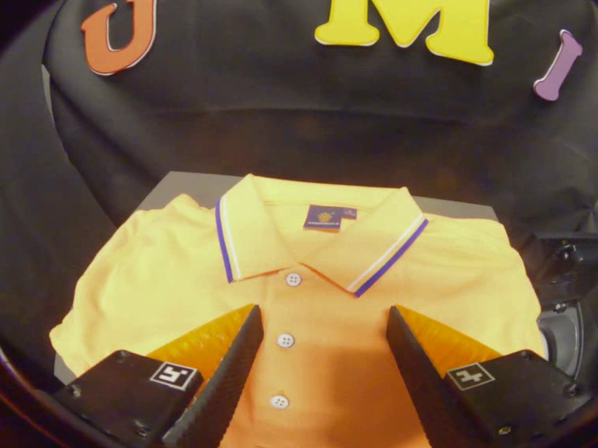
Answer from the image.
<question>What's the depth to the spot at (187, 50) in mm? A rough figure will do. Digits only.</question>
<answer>413</answer>
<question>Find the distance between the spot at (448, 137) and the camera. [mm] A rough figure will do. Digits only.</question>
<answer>523</answer>
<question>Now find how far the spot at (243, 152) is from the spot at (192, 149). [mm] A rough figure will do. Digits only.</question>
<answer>155</answer>
